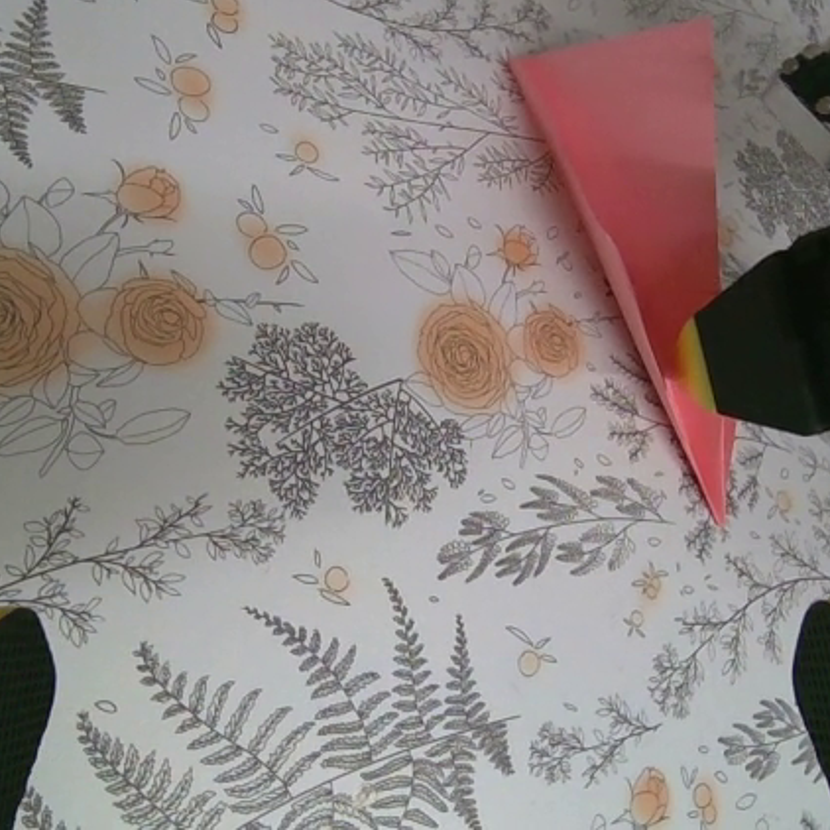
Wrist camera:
With respect to the gripper tips, the lateral displacement of the pink paper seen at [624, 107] is 9 cm right.
Along the gripper's pointing direction, the pink paper lies ahead of the fingertips by 26 cm.
